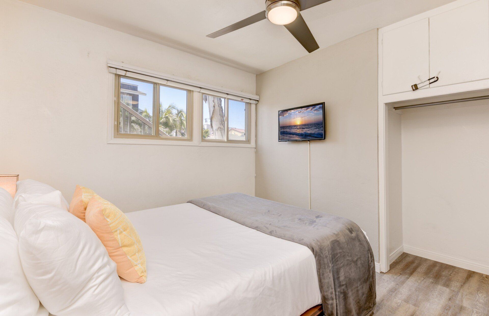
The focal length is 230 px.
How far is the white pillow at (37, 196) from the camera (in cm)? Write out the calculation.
Edges: (14, 201), (68, 204)
Physical size ~ 37.4 cm
Apparent size = sqrt((68 - 14)**2 + (204 - 201)**2) = 54 px
Distance from the camera = focal length * physical size / apparent size = 230 * 37.4 / 54 = 159.3 cm
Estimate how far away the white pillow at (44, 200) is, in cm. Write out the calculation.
Edges: (16, 200), (66, 203)
Physical size ~ 27.3 cm
Apparent size = sqrt((66 - 16)**2 + (203 - 200)**2) = 50 px
Distance from the camera = focal length * physical size / apparent size = 230 * 27.3 / 50 = 125.6 cm
